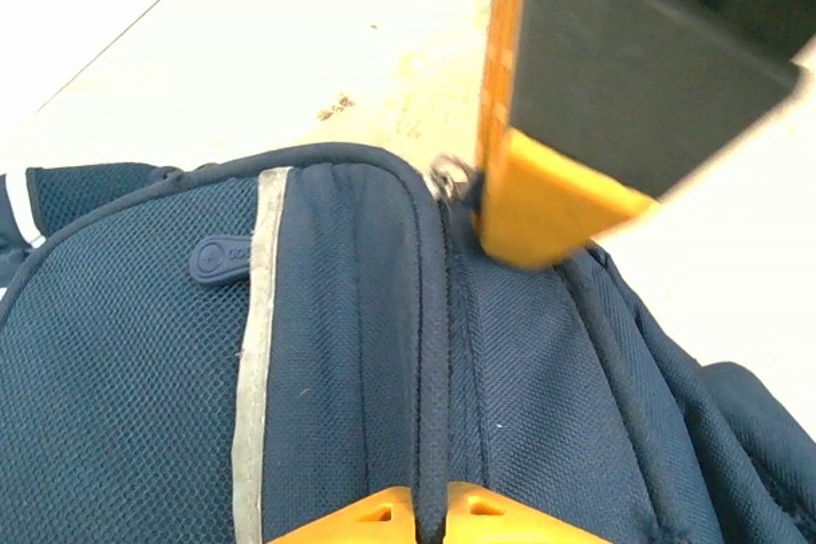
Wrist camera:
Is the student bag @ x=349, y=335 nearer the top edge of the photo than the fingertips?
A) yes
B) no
A) yes
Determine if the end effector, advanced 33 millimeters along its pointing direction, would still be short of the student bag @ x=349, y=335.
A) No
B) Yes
B) Yes
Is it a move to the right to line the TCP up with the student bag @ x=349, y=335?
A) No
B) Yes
A) No
